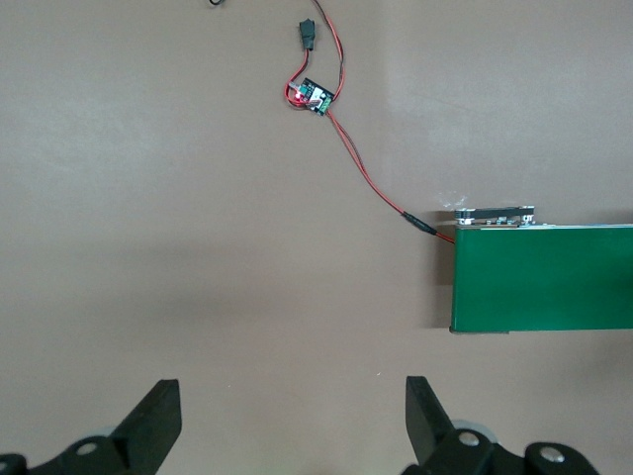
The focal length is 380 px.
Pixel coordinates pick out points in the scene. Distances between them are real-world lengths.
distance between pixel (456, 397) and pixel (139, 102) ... 68.6cm
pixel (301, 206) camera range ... 58.7cm
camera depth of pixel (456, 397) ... 64.1cm
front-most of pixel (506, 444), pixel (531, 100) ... pixel (531, 100)
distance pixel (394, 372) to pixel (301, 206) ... 31.4cm
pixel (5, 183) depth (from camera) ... 58.4cm
